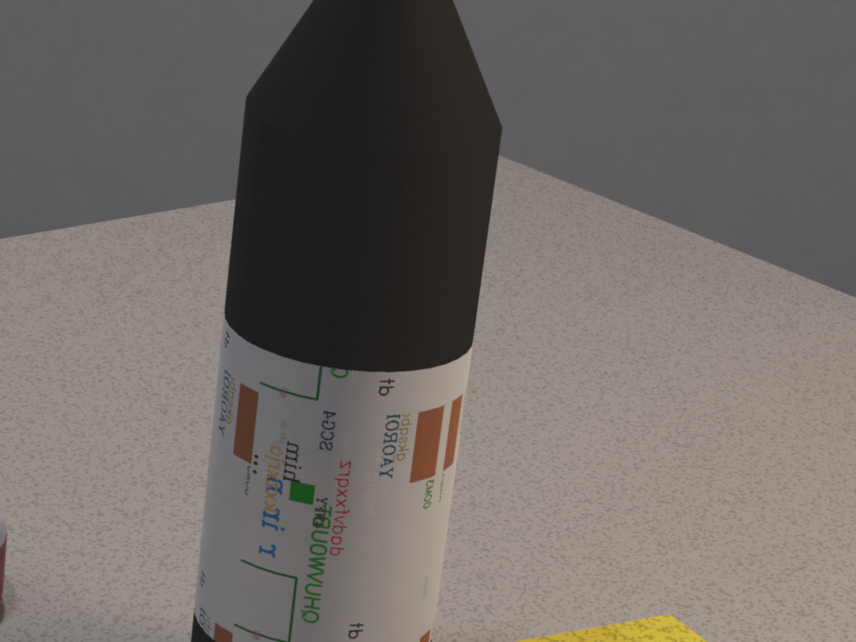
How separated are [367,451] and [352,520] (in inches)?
1.03

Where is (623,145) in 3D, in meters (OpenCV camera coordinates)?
(0.267, -0.239, 3.466)

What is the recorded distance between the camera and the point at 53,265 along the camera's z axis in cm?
136.7

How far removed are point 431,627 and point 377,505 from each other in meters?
0.071

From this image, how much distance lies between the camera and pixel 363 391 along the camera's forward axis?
2.803 feet

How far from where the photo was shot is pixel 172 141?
3.442 m

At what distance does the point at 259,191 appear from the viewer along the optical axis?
2.783 feet

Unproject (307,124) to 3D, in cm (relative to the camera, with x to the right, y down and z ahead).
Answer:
(-3.9, -6.4, 83.0)

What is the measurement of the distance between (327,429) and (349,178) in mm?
89

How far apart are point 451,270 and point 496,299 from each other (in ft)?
1.804

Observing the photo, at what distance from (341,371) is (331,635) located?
0.325 feet

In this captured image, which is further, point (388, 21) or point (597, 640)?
point (597, 640)

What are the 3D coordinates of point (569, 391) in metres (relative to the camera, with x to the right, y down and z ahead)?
(0.072, 0.036, 1.285)

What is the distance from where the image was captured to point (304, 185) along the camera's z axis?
2.736 ft

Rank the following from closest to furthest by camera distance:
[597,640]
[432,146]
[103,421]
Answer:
[432,146] → [597,640] → [103,421]

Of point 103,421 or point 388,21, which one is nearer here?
point 388,21

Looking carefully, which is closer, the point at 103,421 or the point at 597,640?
the point at 597,640

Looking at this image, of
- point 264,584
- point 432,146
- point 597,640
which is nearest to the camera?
point 432,146

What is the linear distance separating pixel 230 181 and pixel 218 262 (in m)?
2.073

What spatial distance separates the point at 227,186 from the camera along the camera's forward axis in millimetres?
3467

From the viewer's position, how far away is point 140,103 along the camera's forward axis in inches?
134.71

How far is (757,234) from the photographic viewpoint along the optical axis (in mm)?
3517

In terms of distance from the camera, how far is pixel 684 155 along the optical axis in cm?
347.4
